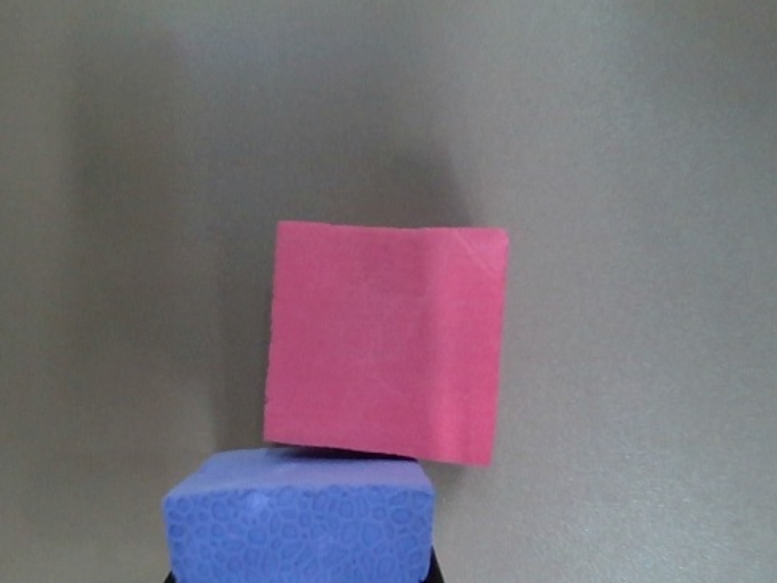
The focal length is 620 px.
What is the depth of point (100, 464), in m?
0.24
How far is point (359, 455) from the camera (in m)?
0.16
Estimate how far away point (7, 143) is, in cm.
24.6
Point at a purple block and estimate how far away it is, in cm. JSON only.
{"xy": [302, 550], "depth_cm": 13.0}
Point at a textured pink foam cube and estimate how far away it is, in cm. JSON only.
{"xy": [386, 313], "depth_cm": 15.7}
